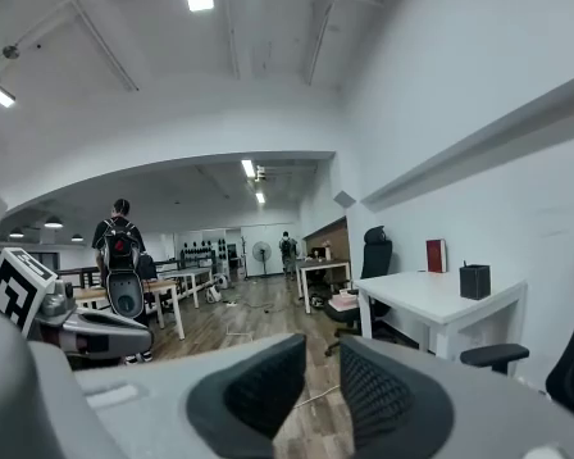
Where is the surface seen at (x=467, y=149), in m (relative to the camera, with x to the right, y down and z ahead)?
(0.990, -0.483, 0.766)

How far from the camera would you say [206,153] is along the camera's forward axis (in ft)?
7.092

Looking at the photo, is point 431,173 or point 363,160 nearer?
point 431,173

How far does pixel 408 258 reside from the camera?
142.9 cm

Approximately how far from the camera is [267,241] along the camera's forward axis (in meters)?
5.559

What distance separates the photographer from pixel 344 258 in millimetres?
3233

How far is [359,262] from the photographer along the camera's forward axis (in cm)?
213.1

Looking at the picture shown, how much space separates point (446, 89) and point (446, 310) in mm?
1138

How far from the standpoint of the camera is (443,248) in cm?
97.4

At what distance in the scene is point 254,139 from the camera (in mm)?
2185

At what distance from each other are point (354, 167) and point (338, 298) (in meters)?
1.442

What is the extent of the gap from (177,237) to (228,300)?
268.6 centimetres

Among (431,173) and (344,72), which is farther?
(344,72)

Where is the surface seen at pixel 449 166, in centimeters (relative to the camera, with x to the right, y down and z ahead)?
(100.1, -42.6, 93.3)

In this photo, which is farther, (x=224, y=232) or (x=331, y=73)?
(x=224, y=232)

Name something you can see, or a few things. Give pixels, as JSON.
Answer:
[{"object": "backpack", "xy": [117, 239]}]

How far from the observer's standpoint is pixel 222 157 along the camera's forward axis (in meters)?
2.264

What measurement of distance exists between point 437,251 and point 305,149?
178.5 cm
